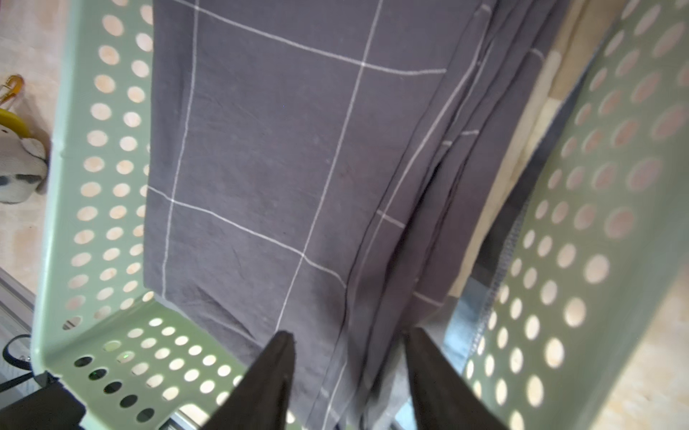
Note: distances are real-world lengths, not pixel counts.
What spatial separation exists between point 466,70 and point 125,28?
16.7 centimetres

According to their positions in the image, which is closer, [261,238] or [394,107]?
[394,107]

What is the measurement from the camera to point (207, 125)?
12.8 centimetres

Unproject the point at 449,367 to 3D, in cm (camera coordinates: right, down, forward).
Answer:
(3.1, 4.3, 7.2)

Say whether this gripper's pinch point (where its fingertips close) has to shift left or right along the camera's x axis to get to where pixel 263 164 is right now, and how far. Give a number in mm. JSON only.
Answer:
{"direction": "left", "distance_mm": 42}

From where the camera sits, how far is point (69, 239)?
0.138 metres

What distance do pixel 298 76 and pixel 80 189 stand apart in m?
0.136

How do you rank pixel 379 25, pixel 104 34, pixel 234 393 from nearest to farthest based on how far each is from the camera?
pixel 234 393
pixel 379 25
pixel 104 34

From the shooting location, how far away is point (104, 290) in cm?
16.1

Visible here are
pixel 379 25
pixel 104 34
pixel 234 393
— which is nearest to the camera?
pixel 234 393

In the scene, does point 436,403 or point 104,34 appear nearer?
point 436,403

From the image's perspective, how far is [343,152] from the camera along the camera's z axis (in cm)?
11.5

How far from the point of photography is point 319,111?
11.3cm

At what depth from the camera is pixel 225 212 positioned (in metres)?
0.136

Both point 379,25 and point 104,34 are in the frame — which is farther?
point 104,34

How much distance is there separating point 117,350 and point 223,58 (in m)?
0.192

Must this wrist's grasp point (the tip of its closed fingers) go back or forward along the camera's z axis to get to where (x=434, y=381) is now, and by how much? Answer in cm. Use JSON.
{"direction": "back", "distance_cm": 2.7}

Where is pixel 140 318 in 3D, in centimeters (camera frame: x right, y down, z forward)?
(-15.0, 7.3, 17.8)

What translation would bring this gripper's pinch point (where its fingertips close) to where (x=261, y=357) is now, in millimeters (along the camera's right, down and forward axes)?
(-27, -8, -18)

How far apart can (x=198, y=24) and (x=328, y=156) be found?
8.8cm

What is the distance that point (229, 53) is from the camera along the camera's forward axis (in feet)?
0.385

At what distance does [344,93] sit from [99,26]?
0.127 m

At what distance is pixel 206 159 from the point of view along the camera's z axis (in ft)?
0.435

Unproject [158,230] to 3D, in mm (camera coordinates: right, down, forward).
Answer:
(-120, 10, 156)

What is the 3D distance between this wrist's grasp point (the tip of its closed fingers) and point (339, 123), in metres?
0.091

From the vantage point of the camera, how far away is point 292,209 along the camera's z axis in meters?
0.127

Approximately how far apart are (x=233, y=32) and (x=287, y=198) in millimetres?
78
